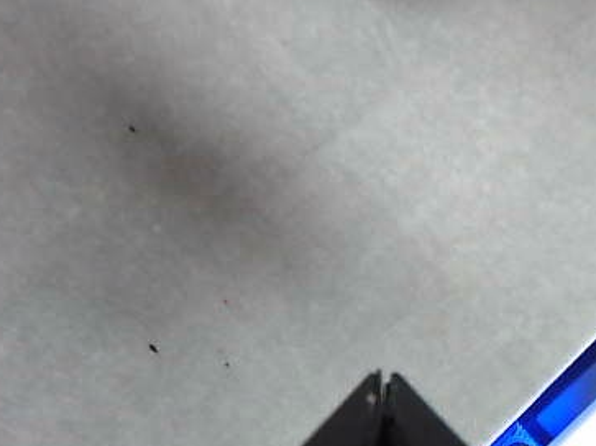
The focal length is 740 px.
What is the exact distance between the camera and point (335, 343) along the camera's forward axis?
1.275 feet

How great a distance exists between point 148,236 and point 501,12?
0.788 feet

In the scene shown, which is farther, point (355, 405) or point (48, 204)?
point (48, 204)

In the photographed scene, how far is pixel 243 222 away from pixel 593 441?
0.216 meters

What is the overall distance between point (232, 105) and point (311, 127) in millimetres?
45

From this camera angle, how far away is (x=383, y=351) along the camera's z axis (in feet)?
1.268

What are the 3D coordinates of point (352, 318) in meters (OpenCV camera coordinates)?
(0.028, 0.051, 0.392)

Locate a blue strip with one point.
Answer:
(570,405)

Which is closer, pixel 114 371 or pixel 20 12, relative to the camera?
pixel 114 371

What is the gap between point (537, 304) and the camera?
15.32 inches

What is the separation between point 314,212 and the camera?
408 mm

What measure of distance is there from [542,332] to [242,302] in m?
0.161

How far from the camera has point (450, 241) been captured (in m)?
0.400

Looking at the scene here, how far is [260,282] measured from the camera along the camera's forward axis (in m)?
0.399

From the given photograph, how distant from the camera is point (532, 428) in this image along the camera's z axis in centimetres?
38.3

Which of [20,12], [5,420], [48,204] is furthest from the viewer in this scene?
[20,12]

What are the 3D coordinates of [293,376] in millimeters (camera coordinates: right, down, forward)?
(-3, 79, 385)

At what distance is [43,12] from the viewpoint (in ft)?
1.455
